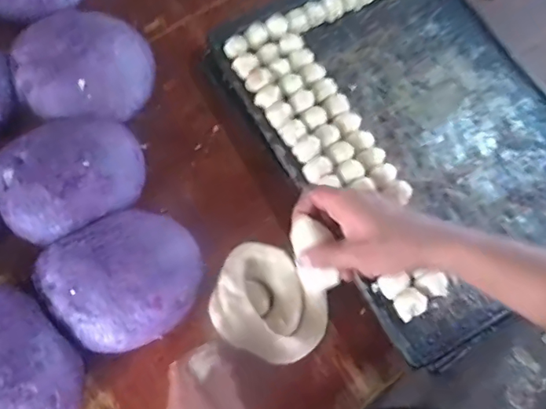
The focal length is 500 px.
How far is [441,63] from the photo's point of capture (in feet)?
2.11

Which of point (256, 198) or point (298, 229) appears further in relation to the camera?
point (256, 198)

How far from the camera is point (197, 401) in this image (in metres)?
0.43

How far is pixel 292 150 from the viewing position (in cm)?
56.7

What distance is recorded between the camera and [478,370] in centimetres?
48.6

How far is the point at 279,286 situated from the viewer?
1.673 ft

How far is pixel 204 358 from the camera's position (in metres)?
0.45

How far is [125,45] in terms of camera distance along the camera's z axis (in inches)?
22.75

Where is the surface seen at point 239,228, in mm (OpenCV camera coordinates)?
(-39, 27, 561)

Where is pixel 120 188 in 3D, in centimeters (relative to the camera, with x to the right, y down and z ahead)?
(-16.2, -1.7, 51.9)

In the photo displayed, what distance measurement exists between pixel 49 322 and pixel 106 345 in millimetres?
60

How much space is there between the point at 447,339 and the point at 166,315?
0.912 ft

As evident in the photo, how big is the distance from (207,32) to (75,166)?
10.38 inches

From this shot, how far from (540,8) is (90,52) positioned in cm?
60.7

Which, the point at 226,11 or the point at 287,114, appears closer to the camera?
the point at 287,114

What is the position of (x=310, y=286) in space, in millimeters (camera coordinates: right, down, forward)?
(38, 83, 513)

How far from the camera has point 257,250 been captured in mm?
519

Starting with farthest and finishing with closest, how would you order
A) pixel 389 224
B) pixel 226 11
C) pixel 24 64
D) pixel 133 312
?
pixel 226 11 → pixel 24 64 → pixel 133 312 → pixel 389 224

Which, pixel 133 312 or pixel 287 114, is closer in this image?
pixel 133 312

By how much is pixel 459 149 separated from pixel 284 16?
262mm

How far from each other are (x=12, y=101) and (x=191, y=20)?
0.25m

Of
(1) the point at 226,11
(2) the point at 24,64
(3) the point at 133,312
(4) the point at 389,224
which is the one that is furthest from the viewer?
(1) the point at 226,11

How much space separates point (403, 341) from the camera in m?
0.51
